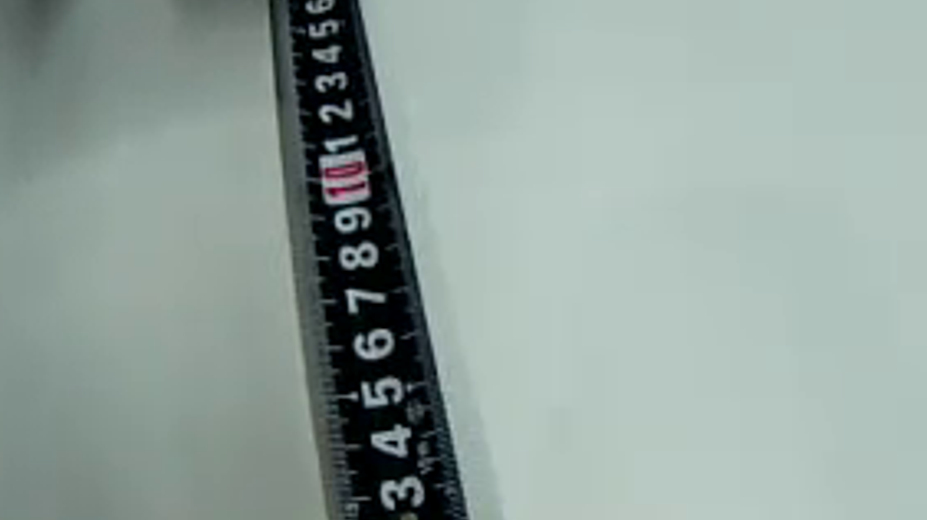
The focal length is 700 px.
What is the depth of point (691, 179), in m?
0.165
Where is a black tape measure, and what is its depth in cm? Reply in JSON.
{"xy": [392, 468], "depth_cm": 12.6}
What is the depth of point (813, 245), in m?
0.155
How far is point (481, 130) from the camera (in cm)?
17.4
